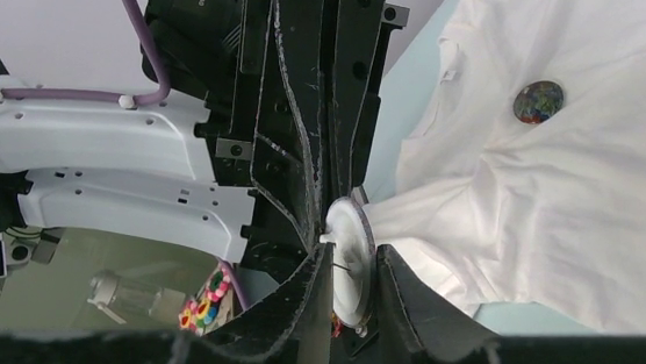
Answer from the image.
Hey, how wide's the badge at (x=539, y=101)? The badge at (x=539, y=101): about 4.4 centimeters.
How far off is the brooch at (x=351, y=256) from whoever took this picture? About 14.7 centimeters from the camera.
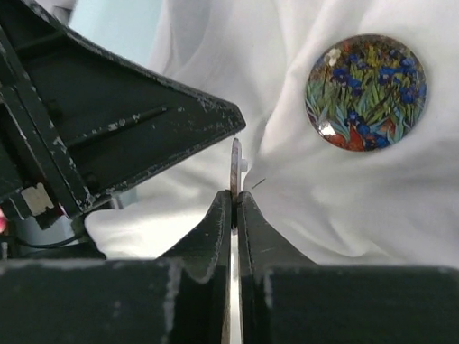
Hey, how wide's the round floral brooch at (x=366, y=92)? The round floral brooch at (x=366, y=92): about 4.4 centimeters.
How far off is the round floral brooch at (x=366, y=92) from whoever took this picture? About 13.0 centimeters from the camera.
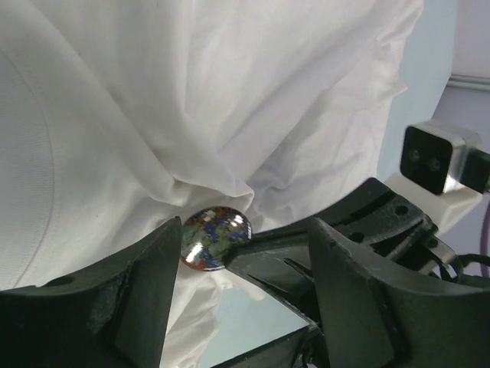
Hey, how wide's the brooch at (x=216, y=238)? The brooch at (x=216, y=238): about 2.9 centimeters.
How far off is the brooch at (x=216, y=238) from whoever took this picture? About 17.1 centimeters from the camera.
